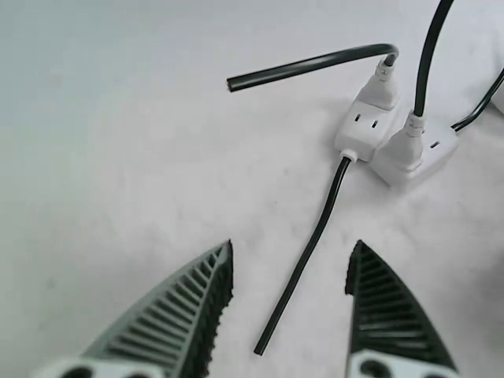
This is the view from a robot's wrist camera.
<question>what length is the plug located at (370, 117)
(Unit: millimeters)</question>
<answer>roughly 58 millimeters</answer>
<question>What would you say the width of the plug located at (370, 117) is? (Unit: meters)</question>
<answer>roughly 0.031 meters</answer>
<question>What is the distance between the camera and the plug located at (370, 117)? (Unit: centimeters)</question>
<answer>roughly 24.6 centimeters</answer>
